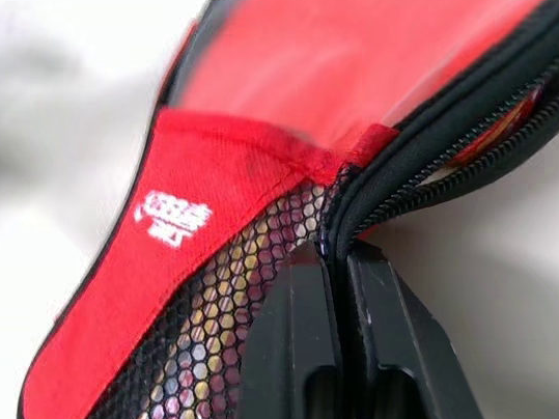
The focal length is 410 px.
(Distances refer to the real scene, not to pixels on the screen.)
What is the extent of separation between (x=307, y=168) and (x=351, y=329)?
4.8 cm

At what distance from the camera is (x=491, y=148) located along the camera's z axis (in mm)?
83

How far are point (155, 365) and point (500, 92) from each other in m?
0.101

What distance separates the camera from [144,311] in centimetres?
11.6

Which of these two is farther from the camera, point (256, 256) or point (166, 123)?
point (166, 123)

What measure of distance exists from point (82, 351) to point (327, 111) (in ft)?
0.339

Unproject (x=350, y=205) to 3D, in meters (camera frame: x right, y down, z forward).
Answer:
(0.015, -0.001, 0.086)

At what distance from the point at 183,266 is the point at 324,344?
0.062m

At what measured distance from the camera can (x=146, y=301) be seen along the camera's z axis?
11.7 cm

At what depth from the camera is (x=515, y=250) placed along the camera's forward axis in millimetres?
100

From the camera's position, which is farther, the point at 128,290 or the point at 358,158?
the point at 128,290

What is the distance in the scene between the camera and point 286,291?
0.237 ft

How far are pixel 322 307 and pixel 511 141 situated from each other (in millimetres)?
53

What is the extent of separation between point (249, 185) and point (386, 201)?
43 millimetres

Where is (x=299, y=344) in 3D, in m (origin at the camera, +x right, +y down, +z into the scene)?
(0.003, 0.021, 0.062)

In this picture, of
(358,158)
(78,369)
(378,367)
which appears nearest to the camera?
(378,367)

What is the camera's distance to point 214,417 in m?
0.089

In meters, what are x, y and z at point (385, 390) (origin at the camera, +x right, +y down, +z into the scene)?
(0.016, 0.027, 0.060)

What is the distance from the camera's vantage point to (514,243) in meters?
0.101

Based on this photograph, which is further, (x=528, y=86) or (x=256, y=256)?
(x=256, y=256)

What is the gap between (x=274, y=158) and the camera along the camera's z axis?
0.115 metres

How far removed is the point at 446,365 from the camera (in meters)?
0.061

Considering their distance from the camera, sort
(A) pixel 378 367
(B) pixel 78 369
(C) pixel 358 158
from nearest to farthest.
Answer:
1. (A) pixel 378 367
2. (C) pixel 358 158
3. (B) pixel 78 369
